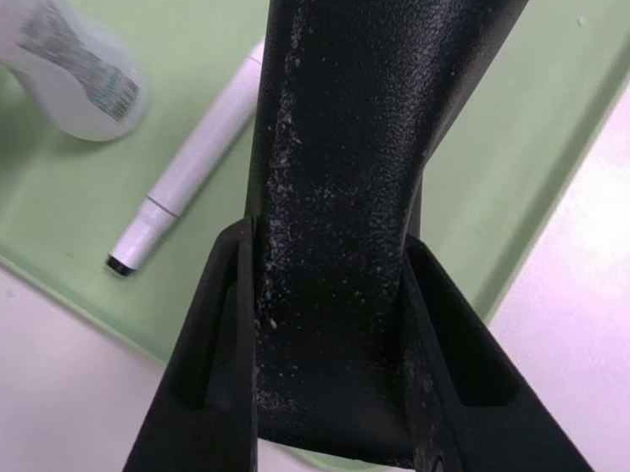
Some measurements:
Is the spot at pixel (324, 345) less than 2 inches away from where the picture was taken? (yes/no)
No
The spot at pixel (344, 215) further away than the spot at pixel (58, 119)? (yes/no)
No
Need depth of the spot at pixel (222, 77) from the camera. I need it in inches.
Depth: 10.5 inches.
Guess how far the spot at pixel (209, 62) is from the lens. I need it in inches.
It's 10.6 inches away.
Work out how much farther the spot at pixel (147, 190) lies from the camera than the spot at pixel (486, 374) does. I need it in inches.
7.0 inches, approximately.
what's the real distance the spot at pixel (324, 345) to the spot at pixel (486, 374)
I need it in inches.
Looks like 1.4 inches.
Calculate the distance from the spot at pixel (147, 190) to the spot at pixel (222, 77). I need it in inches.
Roughly 2.6 inches.
